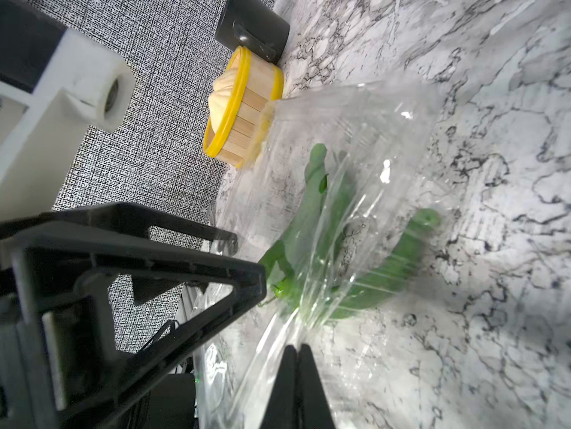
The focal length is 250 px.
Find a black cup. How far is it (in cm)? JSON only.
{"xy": [251, 25], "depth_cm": 37.5}
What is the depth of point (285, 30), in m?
0.411
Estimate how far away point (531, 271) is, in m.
0.094
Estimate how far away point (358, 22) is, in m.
0.250
